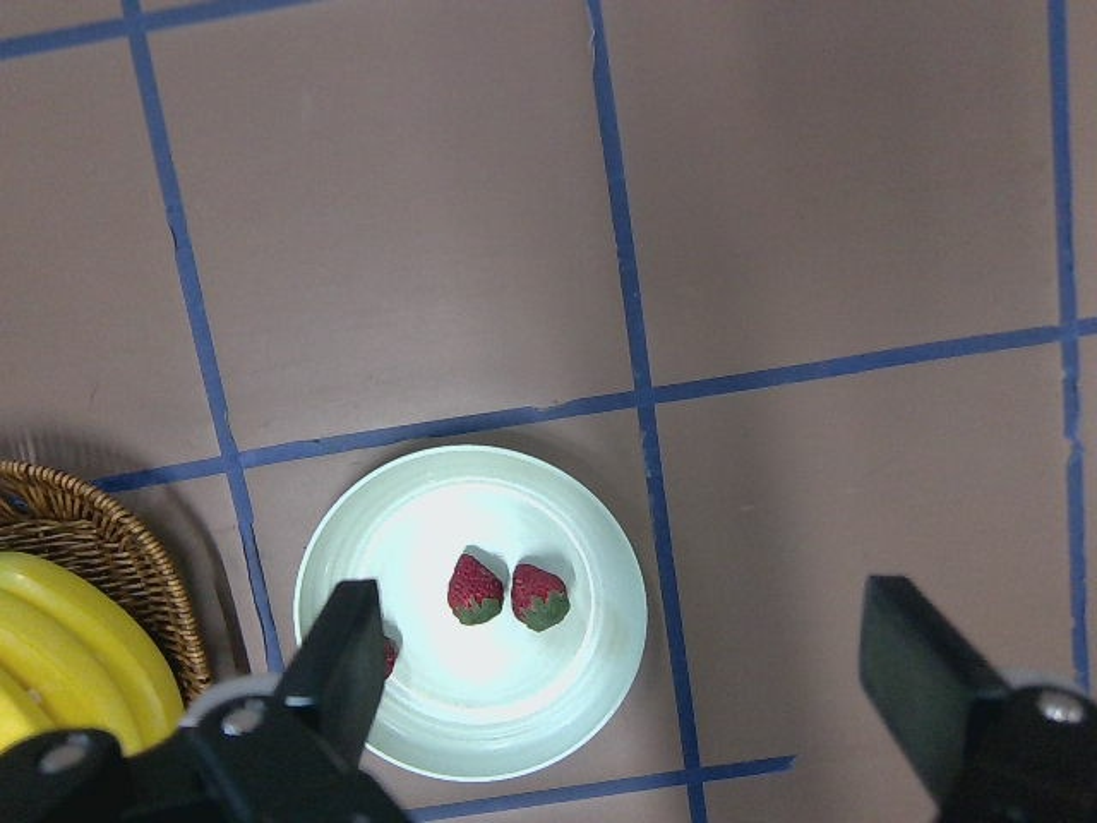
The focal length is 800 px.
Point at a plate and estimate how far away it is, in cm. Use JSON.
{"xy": [489, 702], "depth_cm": 51.9}
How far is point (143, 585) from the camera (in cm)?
49.5
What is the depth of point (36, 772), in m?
0.09
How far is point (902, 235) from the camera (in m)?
0.49
